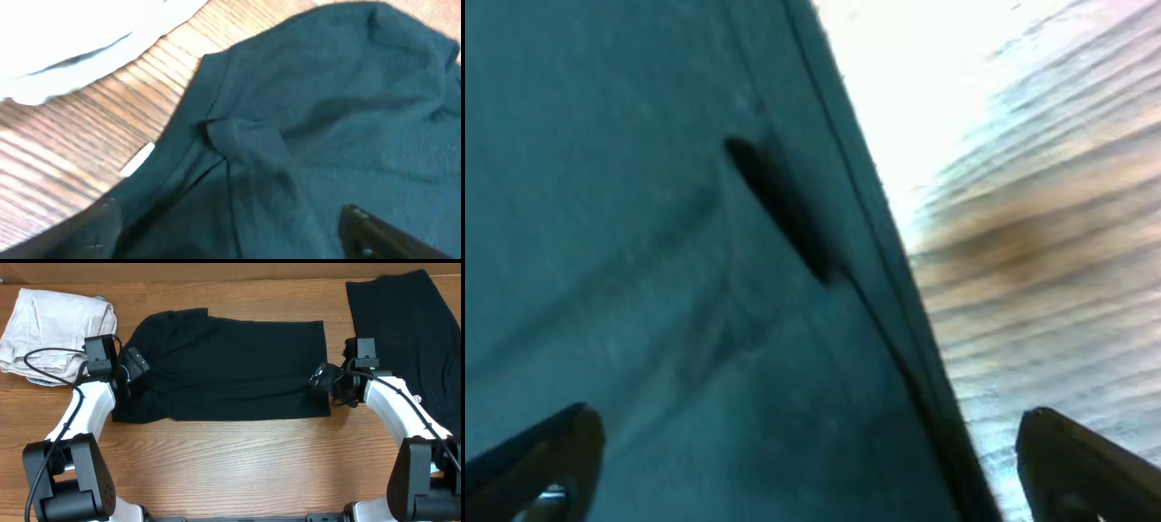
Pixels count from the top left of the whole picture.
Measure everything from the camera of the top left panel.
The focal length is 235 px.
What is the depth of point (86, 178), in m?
0.144
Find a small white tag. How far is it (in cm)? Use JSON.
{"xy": [137, 160], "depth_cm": 15.3}
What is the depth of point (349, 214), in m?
0.088
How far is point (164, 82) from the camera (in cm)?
16.3
